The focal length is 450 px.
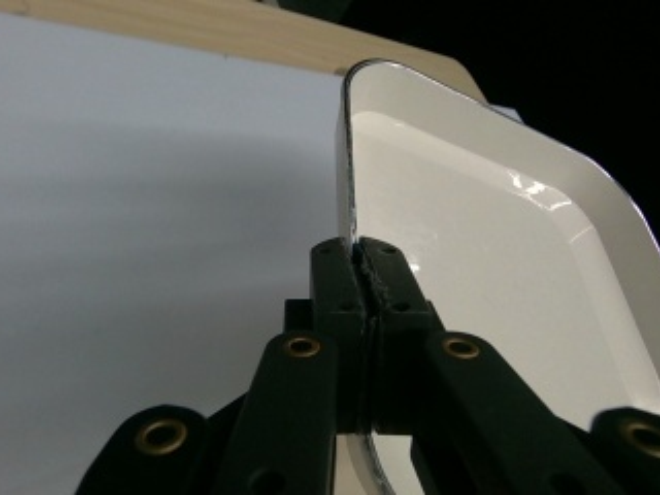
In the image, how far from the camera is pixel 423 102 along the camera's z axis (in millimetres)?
186

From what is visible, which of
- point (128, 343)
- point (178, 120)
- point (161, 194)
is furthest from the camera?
point (178, 120)

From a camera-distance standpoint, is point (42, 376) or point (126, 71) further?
point (126, 71)

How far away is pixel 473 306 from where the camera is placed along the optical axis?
0.162 m

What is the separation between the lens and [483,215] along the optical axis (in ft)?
0.616

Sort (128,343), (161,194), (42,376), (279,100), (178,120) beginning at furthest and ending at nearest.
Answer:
(279,100) > (178,120) > (161,194) > (128,343) > (42,376)

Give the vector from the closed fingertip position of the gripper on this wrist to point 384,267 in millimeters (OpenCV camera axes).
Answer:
(5, -4, -24)

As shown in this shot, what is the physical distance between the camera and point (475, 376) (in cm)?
6.4

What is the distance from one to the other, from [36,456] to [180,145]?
0.159 m

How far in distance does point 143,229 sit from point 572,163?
0.201m

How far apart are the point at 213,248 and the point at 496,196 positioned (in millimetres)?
136

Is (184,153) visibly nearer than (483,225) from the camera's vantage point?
No

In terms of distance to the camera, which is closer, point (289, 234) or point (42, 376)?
point (42, 376)

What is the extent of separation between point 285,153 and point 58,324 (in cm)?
16.7

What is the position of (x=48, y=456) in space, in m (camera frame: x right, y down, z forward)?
(-0.097, 0.072, 0.150)

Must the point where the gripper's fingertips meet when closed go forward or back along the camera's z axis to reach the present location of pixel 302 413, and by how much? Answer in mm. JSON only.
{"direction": "back", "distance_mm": 57}

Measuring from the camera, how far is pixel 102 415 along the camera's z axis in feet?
0.539

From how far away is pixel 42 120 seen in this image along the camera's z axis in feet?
0.662

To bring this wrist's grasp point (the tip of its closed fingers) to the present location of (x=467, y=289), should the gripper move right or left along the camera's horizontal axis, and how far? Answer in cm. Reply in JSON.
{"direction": "right", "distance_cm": 4.4}

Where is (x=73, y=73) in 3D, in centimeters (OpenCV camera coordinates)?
(-13.1, -8.9, 22.2)

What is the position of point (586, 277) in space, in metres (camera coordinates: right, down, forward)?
(0.114, 0.013, 0.202)

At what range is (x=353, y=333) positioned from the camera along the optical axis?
7.6cm

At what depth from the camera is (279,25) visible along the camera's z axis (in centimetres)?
36.9

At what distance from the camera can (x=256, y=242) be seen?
0.242 meters

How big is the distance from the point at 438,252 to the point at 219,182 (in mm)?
134

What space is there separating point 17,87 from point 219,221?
11.1 cm

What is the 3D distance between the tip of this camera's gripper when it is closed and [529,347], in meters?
0.088
